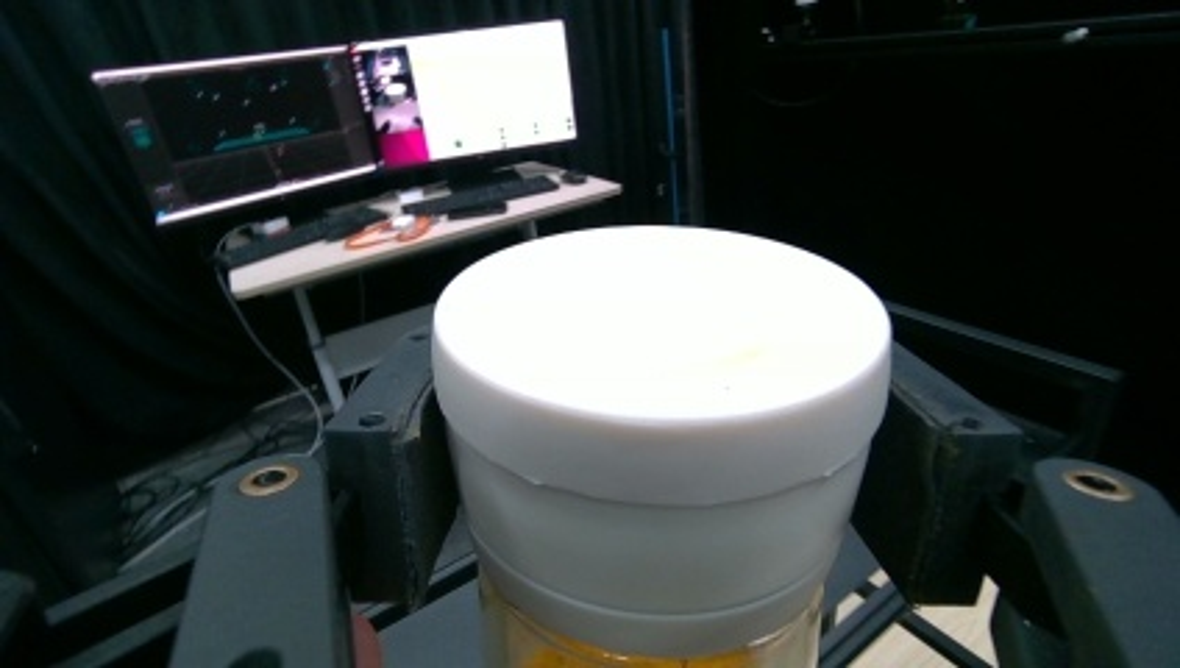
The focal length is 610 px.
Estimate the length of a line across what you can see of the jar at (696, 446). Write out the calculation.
True size ~ 4.8 cm
Edges: (452, 446), (869, 446)
Size in the image = 869 - 452 = 417 px
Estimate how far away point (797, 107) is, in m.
1.24
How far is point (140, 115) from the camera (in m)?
1.30
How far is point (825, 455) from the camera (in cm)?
6.2
